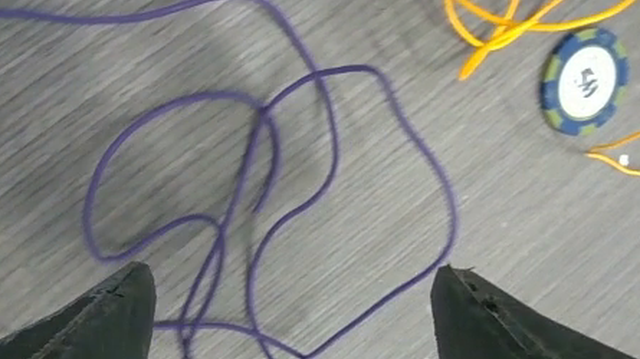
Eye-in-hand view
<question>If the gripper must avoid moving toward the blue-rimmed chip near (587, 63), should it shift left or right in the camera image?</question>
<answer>left</answer>
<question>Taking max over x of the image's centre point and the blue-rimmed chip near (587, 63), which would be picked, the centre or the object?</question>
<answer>the object</answer>
